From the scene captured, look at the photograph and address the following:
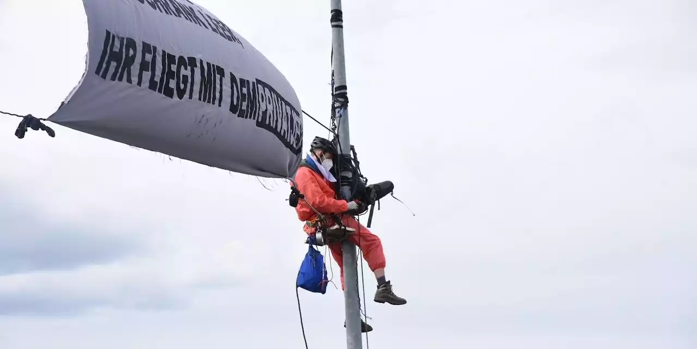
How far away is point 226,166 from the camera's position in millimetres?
6898

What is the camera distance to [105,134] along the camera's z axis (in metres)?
5.59

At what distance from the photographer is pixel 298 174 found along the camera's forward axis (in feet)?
29.0

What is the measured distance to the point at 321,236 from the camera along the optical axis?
8992 millimetres

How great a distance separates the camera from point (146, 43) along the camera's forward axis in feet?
19.1

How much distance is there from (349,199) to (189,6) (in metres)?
3.14

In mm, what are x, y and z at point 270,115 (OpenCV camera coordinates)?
(-693, -524, 7367)

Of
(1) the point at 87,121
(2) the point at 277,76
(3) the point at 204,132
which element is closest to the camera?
(1) the point at 87,121

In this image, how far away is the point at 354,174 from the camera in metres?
9.23

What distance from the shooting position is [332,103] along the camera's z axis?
9.50 meters

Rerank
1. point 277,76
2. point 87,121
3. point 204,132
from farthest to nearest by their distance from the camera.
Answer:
point 277,76, point 204,132, point 87,121

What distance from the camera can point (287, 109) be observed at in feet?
25.6

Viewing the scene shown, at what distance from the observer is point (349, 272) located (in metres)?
9.03

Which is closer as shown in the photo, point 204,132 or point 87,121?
point 87,121

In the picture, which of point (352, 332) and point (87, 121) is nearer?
point (87, 121)

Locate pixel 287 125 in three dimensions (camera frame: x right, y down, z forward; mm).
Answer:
(-565, -458, 7727)

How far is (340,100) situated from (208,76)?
3.06m

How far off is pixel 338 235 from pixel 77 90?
415 cm

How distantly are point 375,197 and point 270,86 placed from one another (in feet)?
7.45

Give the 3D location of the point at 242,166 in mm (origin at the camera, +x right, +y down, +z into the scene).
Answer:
(-909, -67, 7094)

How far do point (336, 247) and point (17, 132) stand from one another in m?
4.87

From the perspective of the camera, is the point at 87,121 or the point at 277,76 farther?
the point at 277,76

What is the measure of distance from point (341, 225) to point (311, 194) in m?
0.55
